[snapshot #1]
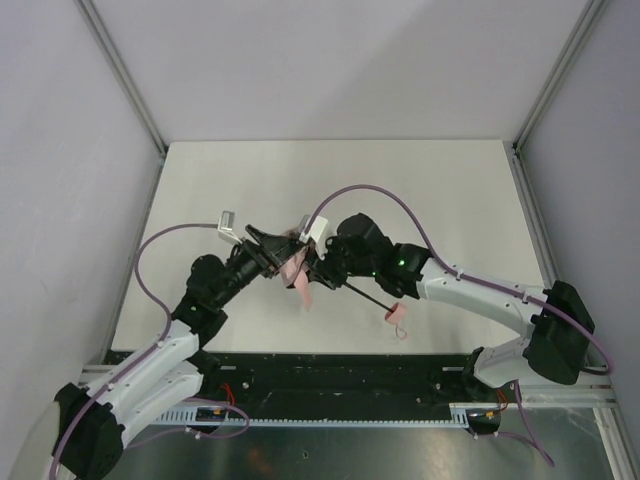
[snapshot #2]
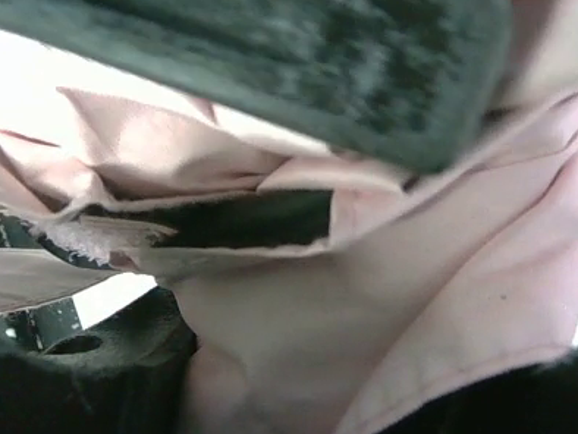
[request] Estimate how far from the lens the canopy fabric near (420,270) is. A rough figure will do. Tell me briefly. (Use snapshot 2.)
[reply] Looks like 8 centimeters.
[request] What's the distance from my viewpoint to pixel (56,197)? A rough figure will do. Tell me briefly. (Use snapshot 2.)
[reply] About 9 centimeters.
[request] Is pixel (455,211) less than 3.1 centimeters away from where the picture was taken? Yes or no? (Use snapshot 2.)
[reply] No
